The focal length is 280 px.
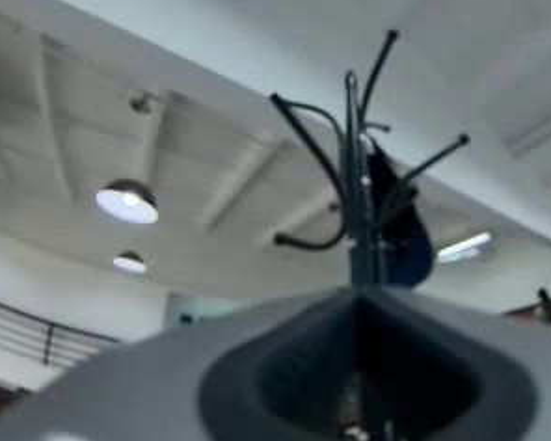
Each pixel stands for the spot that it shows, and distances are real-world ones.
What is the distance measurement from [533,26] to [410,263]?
3212 mm

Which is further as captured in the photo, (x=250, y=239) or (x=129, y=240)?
(x=250, y=239)

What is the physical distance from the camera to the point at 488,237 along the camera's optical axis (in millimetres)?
4615

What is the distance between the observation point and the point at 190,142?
12.986 ft

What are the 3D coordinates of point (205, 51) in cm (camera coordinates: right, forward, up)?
(-33.1, 107.1, 69.2)

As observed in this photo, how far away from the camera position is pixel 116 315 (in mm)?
5227

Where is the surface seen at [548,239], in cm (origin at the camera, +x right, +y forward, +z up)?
(359.1, 273.2, -48.8)

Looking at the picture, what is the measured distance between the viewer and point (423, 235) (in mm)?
471

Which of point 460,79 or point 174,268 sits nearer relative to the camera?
point 460,79

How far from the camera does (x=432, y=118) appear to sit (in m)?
1.966

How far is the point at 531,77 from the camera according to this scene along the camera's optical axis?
2022mm

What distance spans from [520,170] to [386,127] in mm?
3879

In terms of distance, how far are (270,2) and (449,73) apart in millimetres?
2160

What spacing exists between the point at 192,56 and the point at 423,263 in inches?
43.49

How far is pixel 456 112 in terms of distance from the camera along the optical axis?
2.334 metres

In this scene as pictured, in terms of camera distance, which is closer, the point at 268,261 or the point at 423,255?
the point at 423,255

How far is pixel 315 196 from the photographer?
15.652ft

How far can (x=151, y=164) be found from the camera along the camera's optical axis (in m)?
4.402

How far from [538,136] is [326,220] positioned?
12.368 feet

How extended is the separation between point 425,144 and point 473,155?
92.2 centimetres

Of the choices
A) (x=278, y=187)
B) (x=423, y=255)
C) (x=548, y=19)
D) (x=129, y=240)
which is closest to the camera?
(x=423, y=255)

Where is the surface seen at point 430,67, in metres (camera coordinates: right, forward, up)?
(1.612, 2.352, 1.600)

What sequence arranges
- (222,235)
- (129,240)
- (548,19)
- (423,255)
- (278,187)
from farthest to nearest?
(222,235)
(129,240)
(278,187)
(548,19)
(423,255)
